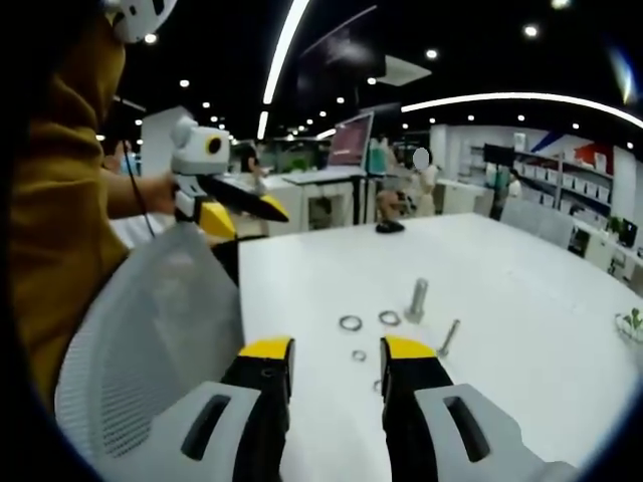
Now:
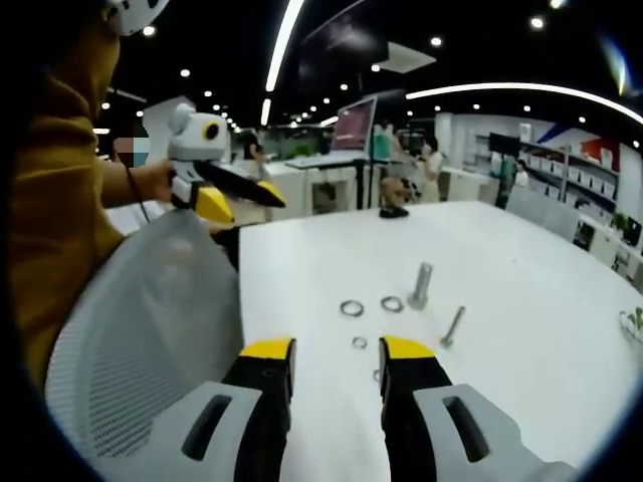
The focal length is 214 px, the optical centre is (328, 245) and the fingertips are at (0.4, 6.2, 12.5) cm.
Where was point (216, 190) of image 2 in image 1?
[219, 205]
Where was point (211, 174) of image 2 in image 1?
[214, 188]
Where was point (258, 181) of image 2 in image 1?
[261, 195]
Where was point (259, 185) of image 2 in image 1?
[262, 199]
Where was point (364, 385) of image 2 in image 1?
[364, 397]
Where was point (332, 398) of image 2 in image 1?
[332, 409]
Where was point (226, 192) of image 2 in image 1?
[228, 206]
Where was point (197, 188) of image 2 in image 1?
[200, 203]
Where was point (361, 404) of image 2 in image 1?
[360, 417]
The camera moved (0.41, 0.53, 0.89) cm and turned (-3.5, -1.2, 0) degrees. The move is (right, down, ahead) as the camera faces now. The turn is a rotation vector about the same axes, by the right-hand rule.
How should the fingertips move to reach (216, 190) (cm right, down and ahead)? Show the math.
Match in image 1: (219, 205)
Lens distortion: too large to triangulate
Depth ≈ 19.0 cm
Right of the camera ≈ -11.4 cm
Down from the camera ≈ -5.6 cm
Offset = (right, down, depth) − fingertips = (-11.4, -5.6, 19.0) − (0.4, 6.2, 12.5) = (-11.8, -11.8, 6.5) cm
Between the fingers? no
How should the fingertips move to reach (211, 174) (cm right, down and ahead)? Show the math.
Match in image 1: (214, 188)
Lens distortion: too large to triangulate
Depth ≈ 24.8 cm
Right of the camera ≈ -16.0 cm
Down from the camera ≈ -9.8 cm
Offset = (right, down, depth) − fingertips = (-16.0, -9.8, 24.8) − (0.4, 6.2, 12.5) = (-16.4, -16.0, 12.3) cm
Between the fingers? no
